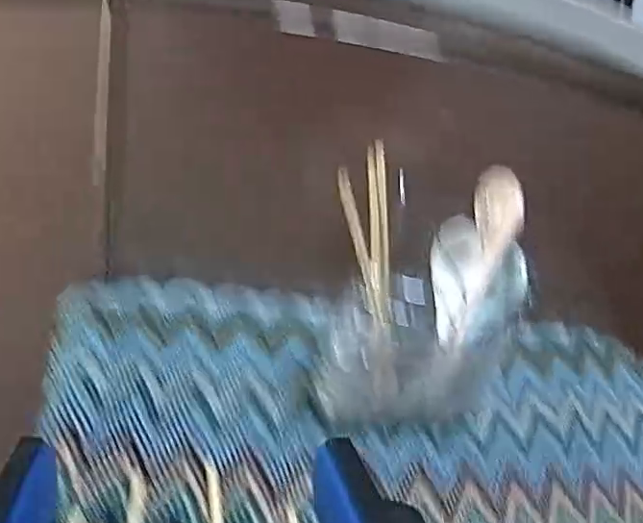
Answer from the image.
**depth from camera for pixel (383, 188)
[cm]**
From the viewpoint of this photo, pixel (383, 188) is 40.7cm away.

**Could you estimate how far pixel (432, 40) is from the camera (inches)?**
Looking through the camera, pixel (432, 40) is about 17.6in away.

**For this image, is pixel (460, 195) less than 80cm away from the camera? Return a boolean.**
True

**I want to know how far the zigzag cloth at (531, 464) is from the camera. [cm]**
The camera sees the zigzag cloth at (531, 464) at a depth of 43.9cm.

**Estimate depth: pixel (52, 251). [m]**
Pixel (52, 251) has a depth from the camera of 0.507m.

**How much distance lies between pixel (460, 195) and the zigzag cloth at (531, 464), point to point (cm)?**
A straight line from pixel (460, 195) to the zigzag cloth at (531, 464) would be 23.9cm long.

